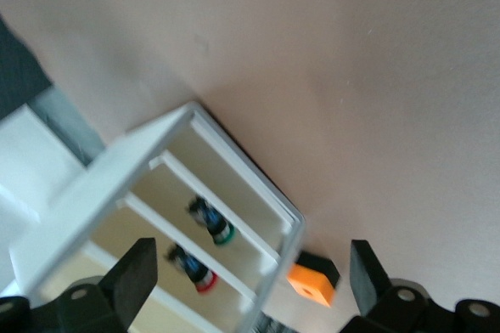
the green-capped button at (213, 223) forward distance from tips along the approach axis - 12.0 inches
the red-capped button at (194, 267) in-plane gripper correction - Left 4.0 inches; down 5.8 inches
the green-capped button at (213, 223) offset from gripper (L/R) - Left 3.1 inches
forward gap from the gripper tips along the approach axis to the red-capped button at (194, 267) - 10.9 inches
